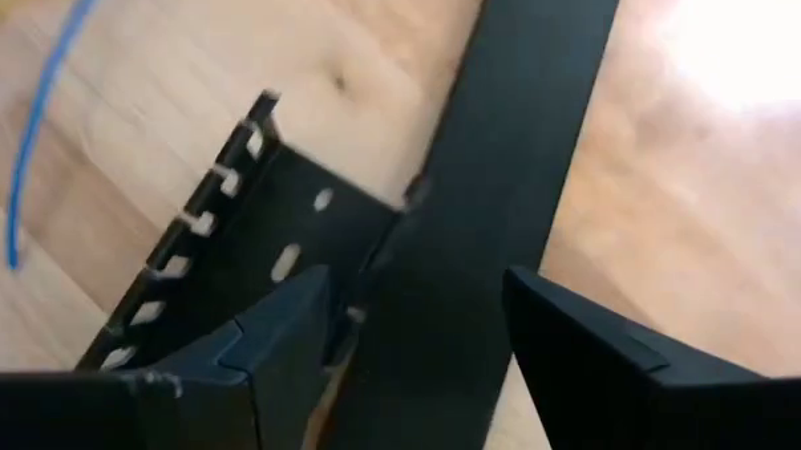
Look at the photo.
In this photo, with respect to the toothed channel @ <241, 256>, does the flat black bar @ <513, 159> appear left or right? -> right
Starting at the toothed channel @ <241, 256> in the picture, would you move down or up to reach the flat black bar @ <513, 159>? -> up
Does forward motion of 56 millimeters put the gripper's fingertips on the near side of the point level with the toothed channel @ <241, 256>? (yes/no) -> no
